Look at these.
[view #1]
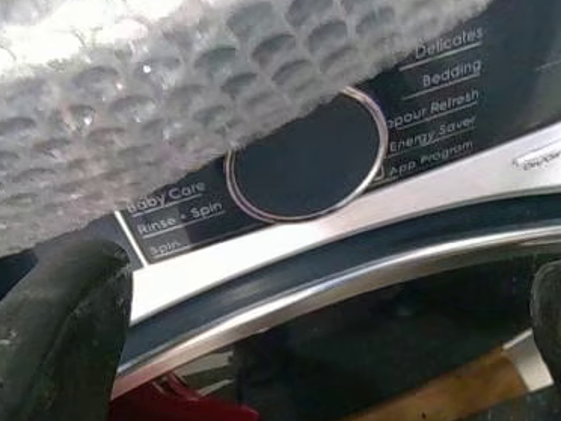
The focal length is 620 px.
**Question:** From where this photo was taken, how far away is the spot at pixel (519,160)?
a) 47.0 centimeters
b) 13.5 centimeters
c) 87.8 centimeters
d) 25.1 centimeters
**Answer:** d

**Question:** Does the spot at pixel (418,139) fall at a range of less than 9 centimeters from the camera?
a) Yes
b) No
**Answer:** b

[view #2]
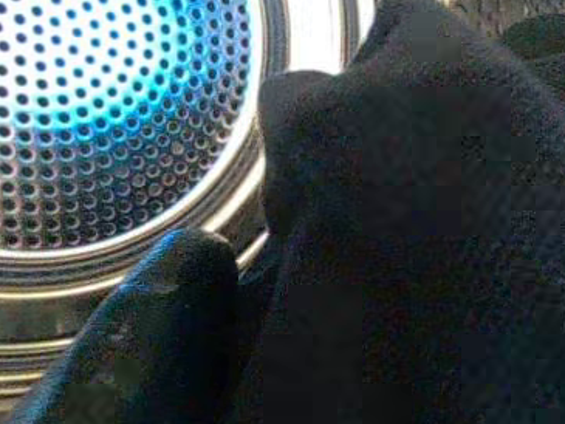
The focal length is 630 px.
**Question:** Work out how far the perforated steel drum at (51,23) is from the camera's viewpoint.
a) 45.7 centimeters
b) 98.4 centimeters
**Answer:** a

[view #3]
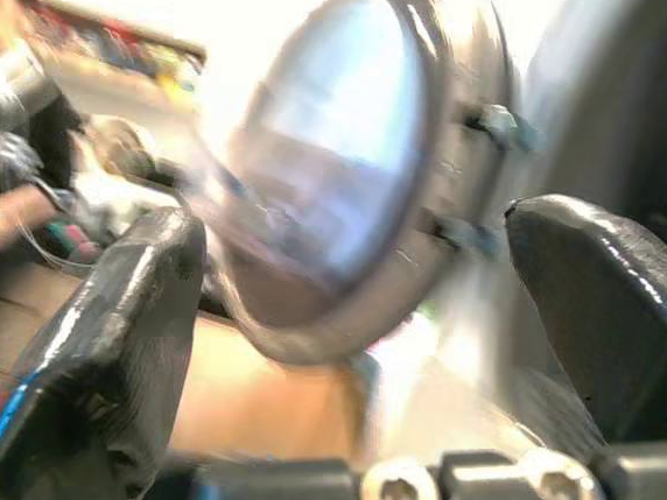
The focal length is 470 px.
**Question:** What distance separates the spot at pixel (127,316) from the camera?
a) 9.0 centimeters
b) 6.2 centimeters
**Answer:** b

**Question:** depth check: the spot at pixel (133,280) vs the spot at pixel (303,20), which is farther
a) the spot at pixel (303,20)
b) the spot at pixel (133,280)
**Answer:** a

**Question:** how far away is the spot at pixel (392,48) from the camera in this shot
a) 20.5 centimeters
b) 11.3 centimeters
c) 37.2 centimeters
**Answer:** c

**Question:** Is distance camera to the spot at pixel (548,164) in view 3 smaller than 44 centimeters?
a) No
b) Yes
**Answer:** b

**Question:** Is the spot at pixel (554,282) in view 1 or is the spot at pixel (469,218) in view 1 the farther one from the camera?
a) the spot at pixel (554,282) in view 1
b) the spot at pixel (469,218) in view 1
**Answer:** b

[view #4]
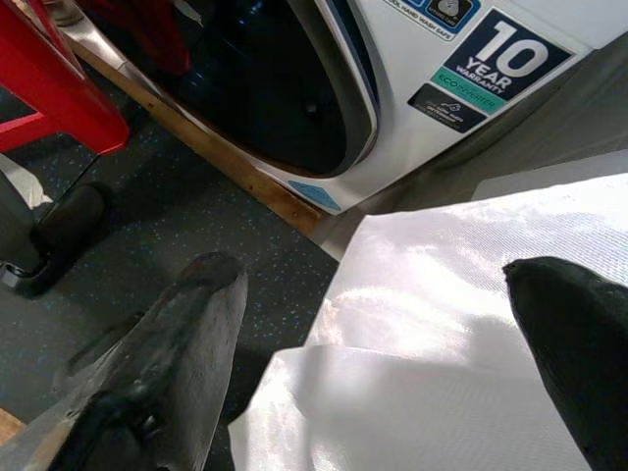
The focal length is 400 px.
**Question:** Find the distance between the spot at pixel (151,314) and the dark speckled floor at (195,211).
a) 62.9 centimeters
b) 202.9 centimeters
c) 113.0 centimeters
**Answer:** a

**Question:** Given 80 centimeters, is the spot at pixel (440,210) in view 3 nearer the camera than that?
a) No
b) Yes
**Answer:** b

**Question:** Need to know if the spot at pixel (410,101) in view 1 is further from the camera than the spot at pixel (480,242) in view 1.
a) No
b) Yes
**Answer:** a

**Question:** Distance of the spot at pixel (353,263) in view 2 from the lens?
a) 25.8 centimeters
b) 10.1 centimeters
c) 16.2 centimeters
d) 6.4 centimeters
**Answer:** d

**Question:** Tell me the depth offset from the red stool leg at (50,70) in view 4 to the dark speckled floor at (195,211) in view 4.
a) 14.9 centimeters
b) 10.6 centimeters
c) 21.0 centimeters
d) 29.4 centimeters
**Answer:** c

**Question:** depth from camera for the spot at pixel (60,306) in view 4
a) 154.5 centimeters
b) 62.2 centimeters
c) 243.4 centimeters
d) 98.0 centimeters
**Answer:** b

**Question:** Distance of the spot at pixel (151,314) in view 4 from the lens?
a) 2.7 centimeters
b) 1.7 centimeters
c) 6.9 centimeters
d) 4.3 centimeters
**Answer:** c

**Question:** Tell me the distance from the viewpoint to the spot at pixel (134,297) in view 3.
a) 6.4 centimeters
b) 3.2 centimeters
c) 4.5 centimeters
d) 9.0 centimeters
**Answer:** a

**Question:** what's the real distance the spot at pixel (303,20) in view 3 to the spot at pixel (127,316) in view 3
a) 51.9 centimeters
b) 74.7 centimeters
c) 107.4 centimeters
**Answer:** a

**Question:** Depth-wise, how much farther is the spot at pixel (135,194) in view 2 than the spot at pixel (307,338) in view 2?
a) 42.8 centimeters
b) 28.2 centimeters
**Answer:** a

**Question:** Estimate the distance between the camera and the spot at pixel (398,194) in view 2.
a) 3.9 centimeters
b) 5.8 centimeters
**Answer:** b

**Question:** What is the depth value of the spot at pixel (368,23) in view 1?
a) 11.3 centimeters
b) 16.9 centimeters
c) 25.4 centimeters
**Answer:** a

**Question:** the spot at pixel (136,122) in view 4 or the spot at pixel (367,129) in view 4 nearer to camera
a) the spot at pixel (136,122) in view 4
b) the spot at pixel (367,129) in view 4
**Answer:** b

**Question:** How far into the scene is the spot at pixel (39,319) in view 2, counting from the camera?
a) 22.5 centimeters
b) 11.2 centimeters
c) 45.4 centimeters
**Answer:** c

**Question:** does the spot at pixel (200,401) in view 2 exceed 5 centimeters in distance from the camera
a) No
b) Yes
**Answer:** b

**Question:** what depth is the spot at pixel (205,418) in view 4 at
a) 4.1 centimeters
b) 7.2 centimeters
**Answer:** b

